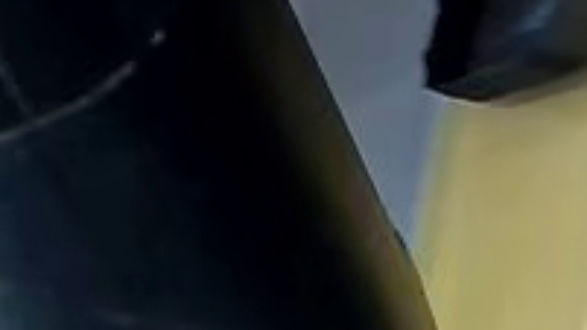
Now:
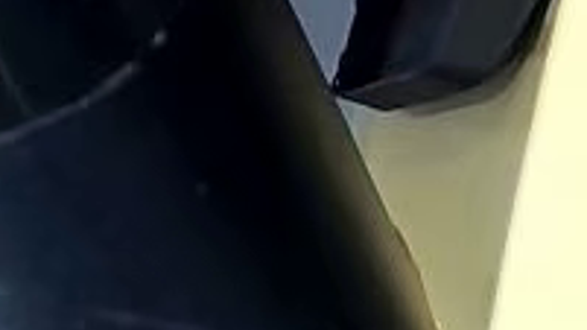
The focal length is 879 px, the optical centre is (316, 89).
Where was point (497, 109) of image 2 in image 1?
out of view
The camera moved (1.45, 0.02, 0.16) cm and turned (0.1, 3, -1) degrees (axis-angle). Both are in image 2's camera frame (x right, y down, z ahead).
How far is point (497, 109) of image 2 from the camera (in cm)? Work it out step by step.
In image 1: out of view, so can't triangulate
Estimated depth ≈ 43.0 cm
